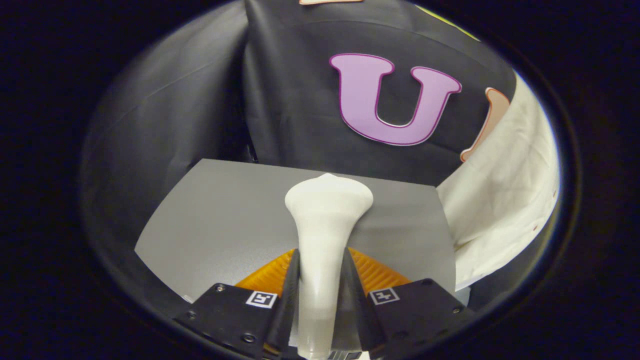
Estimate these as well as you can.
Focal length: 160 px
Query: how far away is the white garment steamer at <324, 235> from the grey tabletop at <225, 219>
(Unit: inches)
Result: 6.2 inches.
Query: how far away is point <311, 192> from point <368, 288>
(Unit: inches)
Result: 5.7 inches.
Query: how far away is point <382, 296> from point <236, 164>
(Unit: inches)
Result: 14.3 inches.
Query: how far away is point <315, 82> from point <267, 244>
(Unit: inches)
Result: 17.1 inches.
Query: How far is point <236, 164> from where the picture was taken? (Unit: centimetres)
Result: 32.2 centimetres.
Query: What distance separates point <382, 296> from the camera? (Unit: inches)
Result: 2.4 inches.
